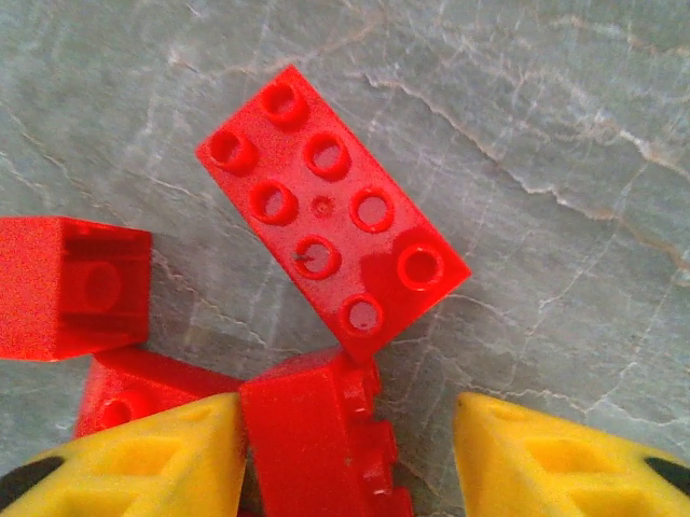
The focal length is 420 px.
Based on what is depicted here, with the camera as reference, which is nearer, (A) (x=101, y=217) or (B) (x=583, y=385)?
(B) (x=583, y=385)

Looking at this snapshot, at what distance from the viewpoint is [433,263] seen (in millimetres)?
87

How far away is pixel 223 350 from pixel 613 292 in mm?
101

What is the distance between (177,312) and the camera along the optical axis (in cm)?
11.9

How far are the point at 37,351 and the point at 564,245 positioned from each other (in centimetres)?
12.3

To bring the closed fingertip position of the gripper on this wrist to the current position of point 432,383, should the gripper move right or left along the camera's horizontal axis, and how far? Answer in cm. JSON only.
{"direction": "right", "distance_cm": 2.1}

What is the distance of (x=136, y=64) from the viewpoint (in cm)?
12.6

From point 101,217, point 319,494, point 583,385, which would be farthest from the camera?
point 101,217

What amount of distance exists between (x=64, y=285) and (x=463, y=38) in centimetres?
11.4

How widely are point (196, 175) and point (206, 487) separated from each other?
8.3cm

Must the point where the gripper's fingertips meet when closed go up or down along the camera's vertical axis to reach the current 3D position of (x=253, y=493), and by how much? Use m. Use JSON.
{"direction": "down", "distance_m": 0.029}

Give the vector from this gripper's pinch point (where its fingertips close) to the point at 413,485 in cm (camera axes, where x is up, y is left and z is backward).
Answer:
(-2.3, -1.6, -1.2)

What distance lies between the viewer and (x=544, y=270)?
0.338ft

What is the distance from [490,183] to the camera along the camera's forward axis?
10.6 cm

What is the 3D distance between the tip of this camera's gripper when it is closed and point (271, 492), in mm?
23

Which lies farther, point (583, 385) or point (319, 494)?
point (583, 385)

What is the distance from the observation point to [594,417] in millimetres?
99

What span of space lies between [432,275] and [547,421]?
0.112ft

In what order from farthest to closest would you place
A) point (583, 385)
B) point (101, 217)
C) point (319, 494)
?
1. point (101, 217)
2. point (583, 385)
3. point (319, 494)

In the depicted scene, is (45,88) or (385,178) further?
(45,88)

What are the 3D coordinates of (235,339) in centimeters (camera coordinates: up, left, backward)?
(-2.3, 3.1, -11.6)

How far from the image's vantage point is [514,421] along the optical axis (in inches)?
3.00

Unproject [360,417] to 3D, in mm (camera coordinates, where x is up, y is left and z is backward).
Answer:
(-32, -2, -83)

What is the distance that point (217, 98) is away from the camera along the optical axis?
121 millimetres

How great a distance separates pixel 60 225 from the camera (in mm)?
91

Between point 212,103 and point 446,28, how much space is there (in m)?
0.068

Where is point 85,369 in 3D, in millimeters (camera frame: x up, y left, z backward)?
(-34, 78, -123)
